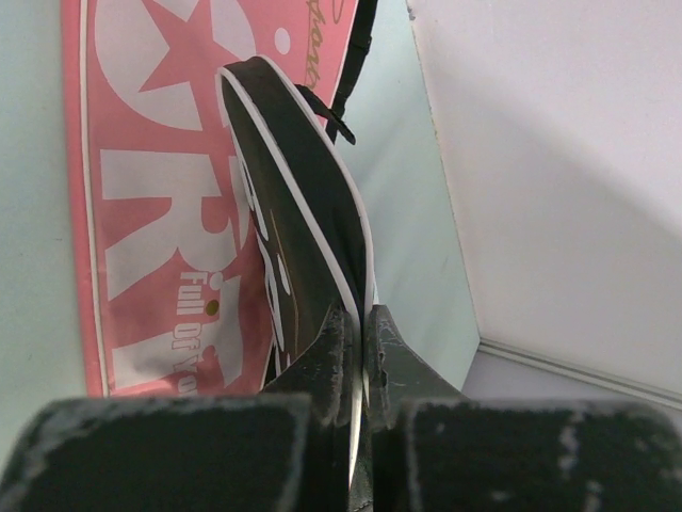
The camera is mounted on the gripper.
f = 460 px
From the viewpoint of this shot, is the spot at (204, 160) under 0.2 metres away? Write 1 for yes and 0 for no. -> 0
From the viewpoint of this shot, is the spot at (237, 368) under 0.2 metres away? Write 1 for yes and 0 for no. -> 0
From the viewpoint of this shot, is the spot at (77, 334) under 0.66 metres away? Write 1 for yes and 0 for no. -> 1
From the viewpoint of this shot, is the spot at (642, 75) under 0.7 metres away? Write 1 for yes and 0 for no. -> 1
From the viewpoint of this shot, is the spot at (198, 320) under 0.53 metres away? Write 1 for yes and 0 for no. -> 1
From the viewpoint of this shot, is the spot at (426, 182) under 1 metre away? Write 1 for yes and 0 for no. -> 1
